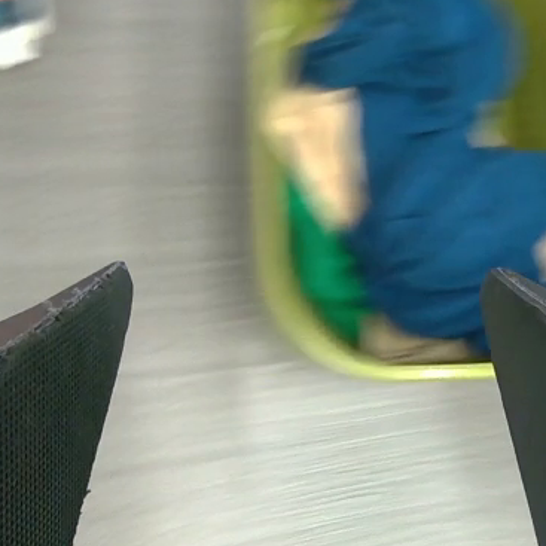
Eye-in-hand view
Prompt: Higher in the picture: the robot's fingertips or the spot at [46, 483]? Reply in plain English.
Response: In the picture, the robot's fingertips appear higher than the spot at [46, 483].

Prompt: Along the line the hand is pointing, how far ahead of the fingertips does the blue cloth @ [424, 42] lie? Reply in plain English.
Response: To be level with the blue cloth @ [424, 42], the gripper must still advance 13.0 in.

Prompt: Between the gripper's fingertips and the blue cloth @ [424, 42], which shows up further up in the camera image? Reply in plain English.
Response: In the camera image, the blue cloth @ [424, 42] appears further up.

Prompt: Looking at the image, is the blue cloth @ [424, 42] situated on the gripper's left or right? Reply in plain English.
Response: Relative to the gripper, the blue cloth @ [424, 42] is on the right.

